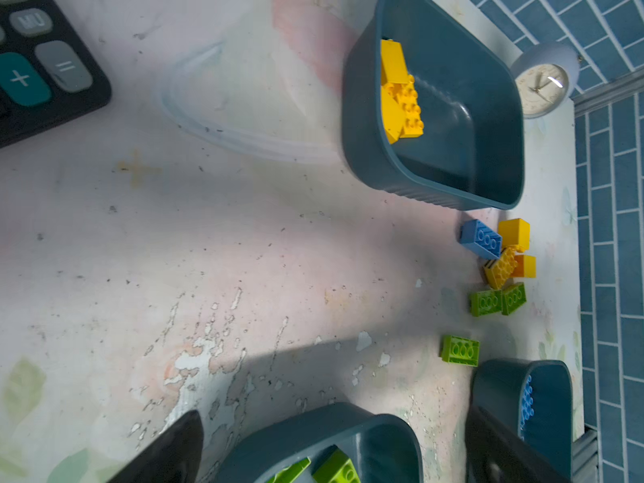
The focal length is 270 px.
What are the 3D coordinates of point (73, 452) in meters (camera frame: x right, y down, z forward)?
(-0.146, 0.116, 0.158)

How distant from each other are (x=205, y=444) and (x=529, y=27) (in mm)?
764

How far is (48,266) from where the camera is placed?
163 millimetres

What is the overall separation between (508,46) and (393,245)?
0.47 metres

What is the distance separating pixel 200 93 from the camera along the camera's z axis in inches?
8.50

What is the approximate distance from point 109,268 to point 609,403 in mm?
975

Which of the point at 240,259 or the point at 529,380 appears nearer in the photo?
the point at 240,259

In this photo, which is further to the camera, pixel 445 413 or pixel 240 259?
pixel 445 413

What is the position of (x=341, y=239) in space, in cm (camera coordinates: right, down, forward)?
(2.0, 0.0, 26.9)

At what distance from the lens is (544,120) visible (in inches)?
22.14

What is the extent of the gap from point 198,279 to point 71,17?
167mm

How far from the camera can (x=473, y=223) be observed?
0.35 metres

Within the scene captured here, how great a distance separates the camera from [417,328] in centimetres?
31.3

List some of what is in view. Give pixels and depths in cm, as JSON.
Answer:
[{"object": "black calculator", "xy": [19, 75], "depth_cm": 15.8}]

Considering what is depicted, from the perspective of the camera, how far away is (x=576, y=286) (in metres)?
0.59

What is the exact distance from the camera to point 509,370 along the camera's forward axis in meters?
0.32

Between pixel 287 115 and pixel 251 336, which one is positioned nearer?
pixel 251 336

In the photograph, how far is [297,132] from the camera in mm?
254
